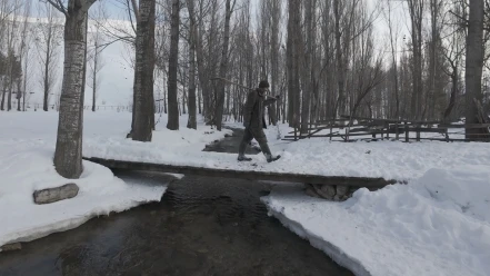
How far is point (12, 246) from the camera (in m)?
4.117
